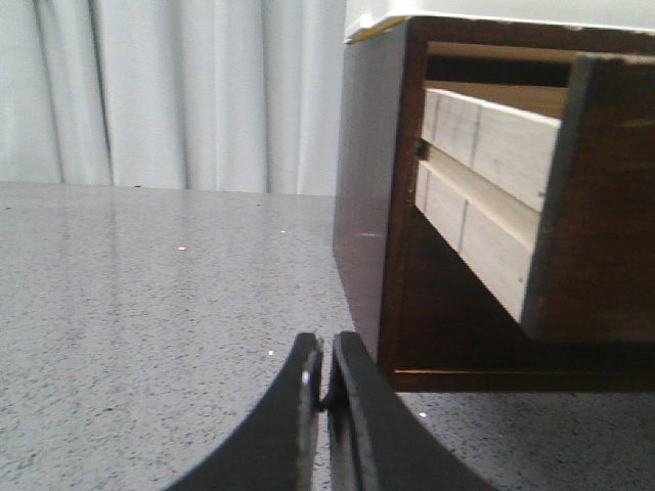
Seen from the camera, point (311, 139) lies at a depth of 754 millimeters.
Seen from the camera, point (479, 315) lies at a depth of 294 millimeters.
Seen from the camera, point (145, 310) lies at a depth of 385 millimeters.
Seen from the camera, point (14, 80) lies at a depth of 701 millimeters.
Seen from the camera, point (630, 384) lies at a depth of 317 millimeters.
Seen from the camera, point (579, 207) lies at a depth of 133 millimeters.
